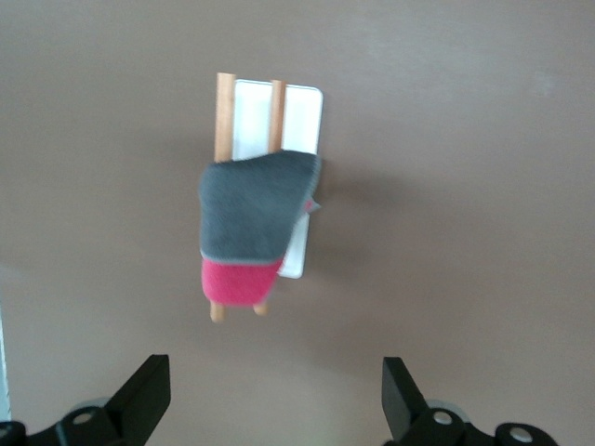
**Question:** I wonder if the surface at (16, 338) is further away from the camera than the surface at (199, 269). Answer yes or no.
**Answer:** yes

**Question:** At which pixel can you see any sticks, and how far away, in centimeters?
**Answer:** (224, 106), 30.7 cm

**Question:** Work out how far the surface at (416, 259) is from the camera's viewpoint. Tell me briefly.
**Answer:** Roughly 45.8 cm.

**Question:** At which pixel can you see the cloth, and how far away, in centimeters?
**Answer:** (256, 209), 33.4 cm

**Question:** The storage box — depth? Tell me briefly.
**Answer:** I can't find the storage box in this picture.

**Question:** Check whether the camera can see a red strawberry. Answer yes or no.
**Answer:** no

